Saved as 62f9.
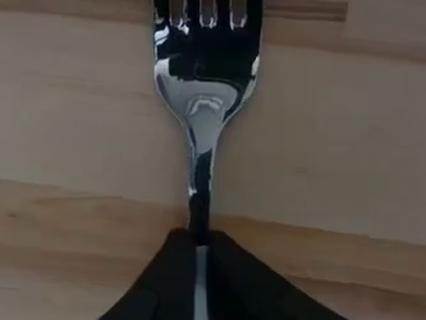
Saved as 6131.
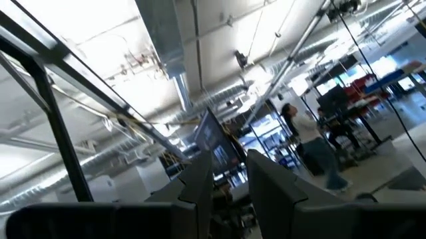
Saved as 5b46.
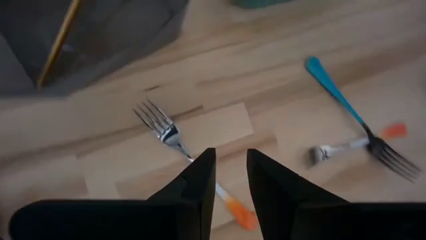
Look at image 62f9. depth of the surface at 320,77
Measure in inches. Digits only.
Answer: 3.8
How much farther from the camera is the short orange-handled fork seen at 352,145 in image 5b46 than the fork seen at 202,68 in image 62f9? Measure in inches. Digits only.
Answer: 8.1
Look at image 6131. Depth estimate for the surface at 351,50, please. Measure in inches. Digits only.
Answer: 201.7
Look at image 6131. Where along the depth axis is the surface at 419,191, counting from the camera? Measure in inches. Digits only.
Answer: 83.9
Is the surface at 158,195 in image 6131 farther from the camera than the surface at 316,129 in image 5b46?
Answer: Nope
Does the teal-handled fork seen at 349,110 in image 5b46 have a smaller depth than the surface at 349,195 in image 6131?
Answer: Yep
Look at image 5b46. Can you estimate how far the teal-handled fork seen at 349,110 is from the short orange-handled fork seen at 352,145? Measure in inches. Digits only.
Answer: 1.9
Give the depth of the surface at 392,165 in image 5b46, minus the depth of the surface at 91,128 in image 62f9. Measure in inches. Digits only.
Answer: 8.3
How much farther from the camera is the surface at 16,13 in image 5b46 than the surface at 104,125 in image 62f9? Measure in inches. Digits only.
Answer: 4.9
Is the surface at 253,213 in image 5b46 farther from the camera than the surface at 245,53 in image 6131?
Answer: Nope
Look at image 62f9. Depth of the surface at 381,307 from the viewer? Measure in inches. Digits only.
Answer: 4.3
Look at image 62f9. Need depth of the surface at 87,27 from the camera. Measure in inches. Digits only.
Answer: 3.8
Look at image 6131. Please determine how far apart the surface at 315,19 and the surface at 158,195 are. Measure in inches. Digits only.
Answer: 173.5
